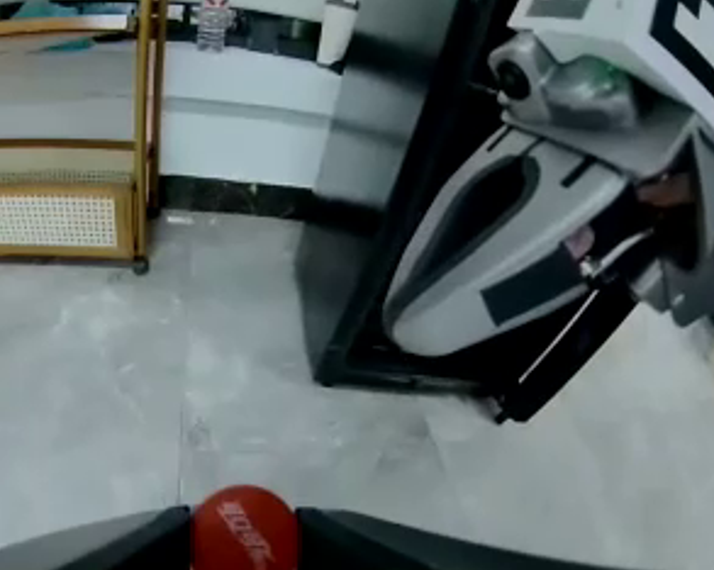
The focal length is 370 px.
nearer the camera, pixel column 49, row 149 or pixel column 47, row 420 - pixel column 47, row 420
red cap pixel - column 244, row 541
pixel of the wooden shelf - column 1, row 32
